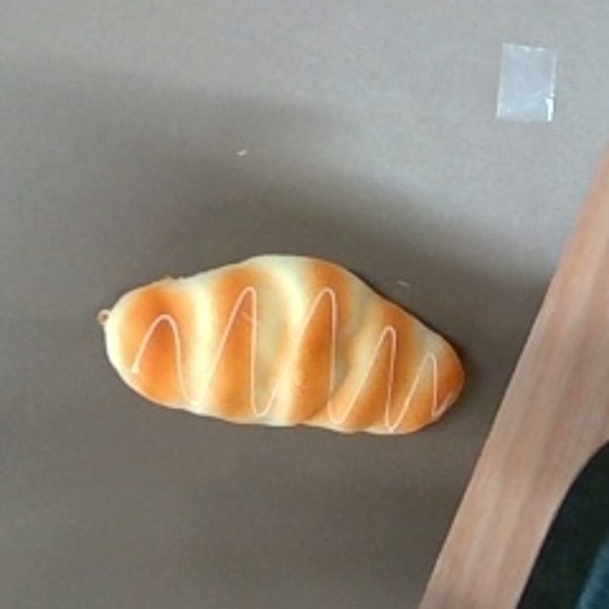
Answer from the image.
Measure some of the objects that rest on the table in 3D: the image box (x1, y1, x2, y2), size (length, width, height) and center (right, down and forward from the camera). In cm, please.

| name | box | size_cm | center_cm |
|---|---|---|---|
| toy bread loaf | [99, 256, 464, 434] | [13.0, 5.8, 3.7] | [-0.6, 1.2, 36.2] |

